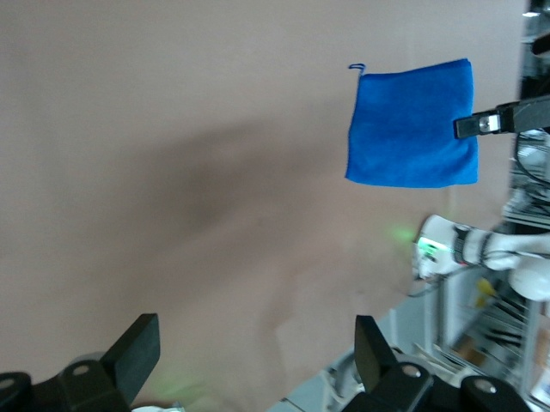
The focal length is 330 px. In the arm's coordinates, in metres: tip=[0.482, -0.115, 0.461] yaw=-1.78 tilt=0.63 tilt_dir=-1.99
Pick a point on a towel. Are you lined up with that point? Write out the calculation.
Towel: pixel (412, 121)
Going straight down, the gripper lands at: (103, 203)
Error right in the picture ≈ 0.275 m
Error up in the picture ≈ 0.111 m
Picture right, in the arm's axes = (cos(yaw), sin(yaw)) = (cos(-1.78), sin(-1.78)) = (-0.208, -0.978)
Picture up, in the arm's axes = (-sin(yaw), cos(yaw)) = (0.978, -0.208)
Move = error right × picture right + error up × picture up = 0.275 × (-0.208, -0.978) + 0.111 × (0.978, -0.208) = (0.051, -0.292) m
New position = tip + move = (0.482, -0.115) + (0.051, -0.292) = (0.533, -0.407) m
Distance to move = √(0.051² + (-0.292)²) = 0.296 m
Lined up (within 0.02 m)? 0.296 ≥ 0.02, so no
